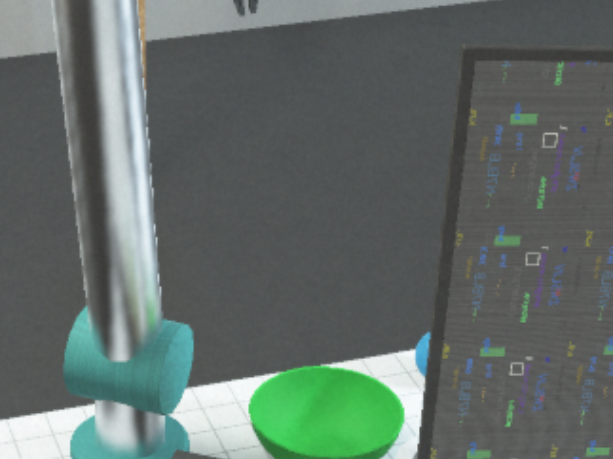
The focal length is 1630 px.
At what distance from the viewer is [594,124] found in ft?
3.774

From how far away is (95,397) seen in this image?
4.761 feet

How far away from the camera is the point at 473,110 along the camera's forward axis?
1.135 m

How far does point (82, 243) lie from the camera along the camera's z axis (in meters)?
1.358

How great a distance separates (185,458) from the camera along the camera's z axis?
1.433m

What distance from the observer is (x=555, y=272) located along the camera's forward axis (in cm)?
120.8

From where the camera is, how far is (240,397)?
5.349 feet

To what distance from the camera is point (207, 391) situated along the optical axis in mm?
1636

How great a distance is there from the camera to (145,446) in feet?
4.839
